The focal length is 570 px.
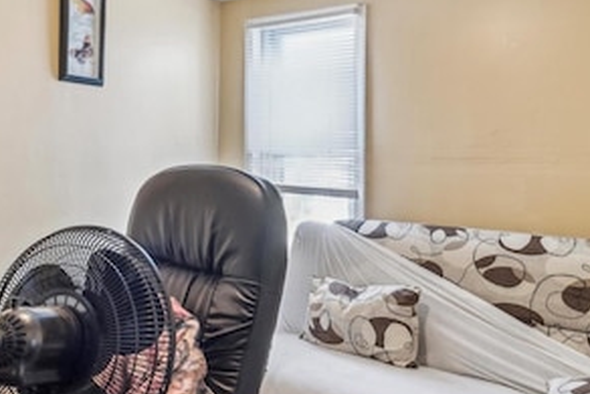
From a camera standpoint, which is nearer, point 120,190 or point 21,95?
point 21,95

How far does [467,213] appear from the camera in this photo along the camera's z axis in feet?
9.29

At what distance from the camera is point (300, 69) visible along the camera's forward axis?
324cm

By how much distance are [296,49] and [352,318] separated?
5.18 ft

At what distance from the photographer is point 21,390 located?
33.2 inches

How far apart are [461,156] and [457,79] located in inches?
14.4

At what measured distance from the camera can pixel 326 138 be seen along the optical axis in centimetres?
316

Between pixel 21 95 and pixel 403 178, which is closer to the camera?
pixel 21 95

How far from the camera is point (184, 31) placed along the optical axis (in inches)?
125

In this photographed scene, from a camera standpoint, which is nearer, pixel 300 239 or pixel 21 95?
pixel 21 95

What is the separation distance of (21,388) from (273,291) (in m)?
0.66

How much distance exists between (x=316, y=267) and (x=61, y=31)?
160 cm

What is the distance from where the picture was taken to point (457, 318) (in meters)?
2.45

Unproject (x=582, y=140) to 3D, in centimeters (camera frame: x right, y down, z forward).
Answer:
(119, -24, 259)

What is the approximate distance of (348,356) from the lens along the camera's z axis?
245 cm

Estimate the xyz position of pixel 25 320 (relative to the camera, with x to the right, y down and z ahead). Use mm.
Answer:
(-416, 190, 823)

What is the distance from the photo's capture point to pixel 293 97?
10.6ft

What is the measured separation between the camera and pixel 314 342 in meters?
2.60

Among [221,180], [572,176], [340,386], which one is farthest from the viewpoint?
[572,176]

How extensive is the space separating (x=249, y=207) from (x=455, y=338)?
1382 mm

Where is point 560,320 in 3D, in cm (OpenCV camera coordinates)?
(100, 48, 234)

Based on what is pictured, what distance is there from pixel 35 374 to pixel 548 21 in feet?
8.39

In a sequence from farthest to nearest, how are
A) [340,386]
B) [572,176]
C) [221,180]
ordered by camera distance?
[572,176], [340,386], [221,180]
